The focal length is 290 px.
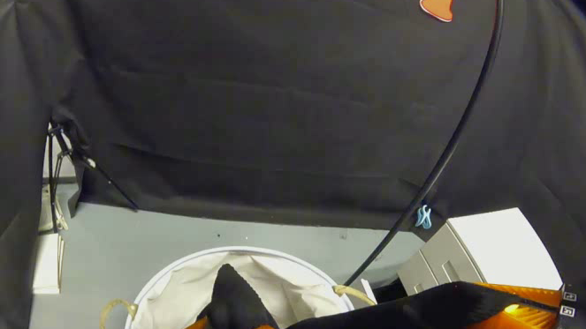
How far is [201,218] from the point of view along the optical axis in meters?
0.934

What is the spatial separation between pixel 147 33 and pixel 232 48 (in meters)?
0.232

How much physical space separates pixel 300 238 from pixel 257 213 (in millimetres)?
189

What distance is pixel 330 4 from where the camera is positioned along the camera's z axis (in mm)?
662

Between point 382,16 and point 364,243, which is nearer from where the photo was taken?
point 382,16

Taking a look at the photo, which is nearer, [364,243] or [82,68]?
[82,68]

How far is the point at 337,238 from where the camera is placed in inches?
41.74

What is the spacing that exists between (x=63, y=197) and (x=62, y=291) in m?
0.382

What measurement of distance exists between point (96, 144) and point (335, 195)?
84.8 centimetres

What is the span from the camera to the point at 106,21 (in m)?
0.546

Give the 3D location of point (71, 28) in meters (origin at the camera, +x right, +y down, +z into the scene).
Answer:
(-0.563, -0.464, 0.515)

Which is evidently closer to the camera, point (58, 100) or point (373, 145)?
point (58, 100)

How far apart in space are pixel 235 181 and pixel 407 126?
607 mm

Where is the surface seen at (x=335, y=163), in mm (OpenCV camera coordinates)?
(146, -5, 958)

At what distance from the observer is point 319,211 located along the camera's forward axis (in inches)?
42.78

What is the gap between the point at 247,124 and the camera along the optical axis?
82.0cm

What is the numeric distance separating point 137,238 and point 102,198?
0.217m

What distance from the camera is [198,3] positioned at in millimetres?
596

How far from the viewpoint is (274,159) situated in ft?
2.997

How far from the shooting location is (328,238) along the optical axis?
1049mm

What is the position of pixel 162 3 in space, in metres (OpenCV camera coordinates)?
(-0.294, -0.489, 0.560)
